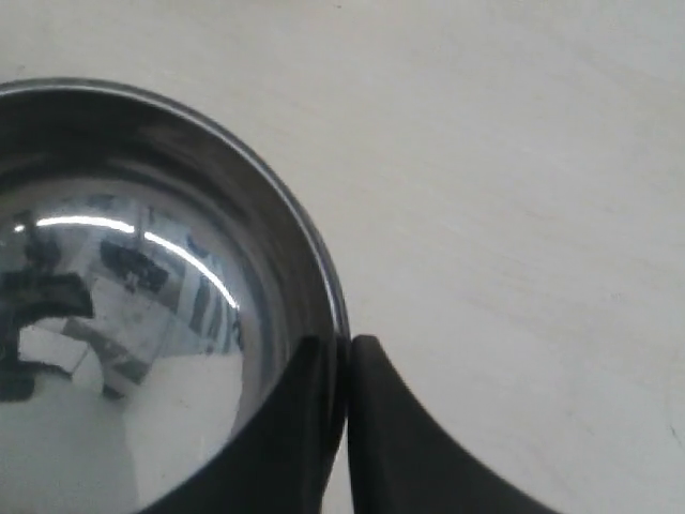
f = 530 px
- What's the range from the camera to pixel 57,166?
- 14.5 cm
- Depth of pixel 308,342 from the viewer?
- 11.5 cm
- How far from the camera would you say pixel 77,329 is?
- 15.2 cm
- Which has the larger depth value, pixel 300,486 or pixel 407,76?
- pixel 407,76
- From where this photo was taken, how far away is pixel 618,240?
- 20.6 cm
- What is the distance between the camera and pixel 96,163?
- 14.5 cm
